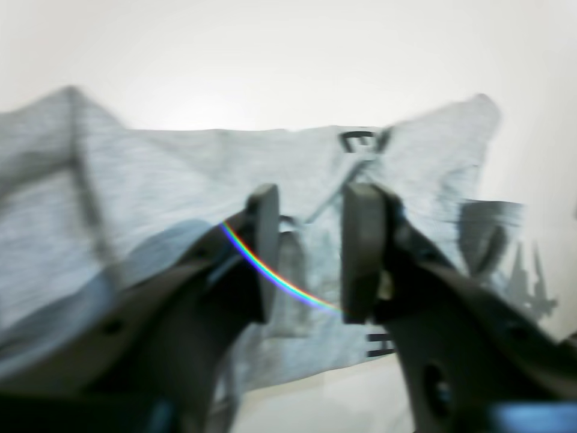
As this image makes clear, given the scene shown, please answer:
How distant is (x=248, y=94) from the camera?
24.8 centimetres

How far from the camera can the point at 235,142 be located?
0.801ft

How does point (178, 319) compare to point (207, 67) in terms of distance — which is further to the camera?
point (207, 67)

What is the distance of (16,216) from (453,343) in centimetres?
22.8

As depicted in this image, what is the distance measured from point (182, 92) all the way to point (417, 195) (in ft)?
0.691

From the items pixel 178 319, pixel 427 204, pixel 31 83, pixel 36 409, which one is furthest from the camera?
pixel 427 204

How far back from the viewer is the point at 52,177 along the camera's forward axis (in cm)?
20.2

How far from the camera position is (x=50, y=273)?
0.668 ft

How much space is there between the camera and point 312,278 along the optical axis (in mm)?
257

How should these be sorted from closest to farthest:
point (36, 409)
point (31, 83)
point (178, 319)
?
point (36, 409) < point (178, 319) < point (31, 83)

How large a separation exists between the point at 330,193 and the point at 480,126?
21.3cm

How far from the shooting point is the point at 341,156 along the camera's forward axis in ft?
0.882

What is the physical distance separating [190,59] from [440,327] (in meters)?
0.231

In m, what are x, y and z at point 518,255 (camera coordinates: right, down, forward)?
(0.288, 0.049, 0.376)

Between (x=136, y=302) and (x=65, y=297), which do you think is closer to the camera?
(x=136, y=302)

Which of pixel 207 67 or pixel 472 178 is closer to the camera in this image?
pixel 207 67

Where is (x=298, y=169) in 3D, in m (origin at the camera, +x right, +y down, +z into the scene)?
(0.009, -0.037, 0.257)

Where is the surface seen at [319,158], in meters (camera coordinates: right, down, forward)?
(0.026, -0.047, 0.263)

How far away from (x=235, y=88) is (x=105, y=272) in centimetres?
15.1

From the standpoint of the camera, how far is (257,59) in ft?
0.824

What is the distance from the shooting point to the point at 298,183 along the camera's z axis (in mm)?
255

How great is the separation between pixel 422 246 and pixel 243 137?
0.187 metres

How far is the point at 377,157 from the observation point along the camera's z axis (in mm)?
282
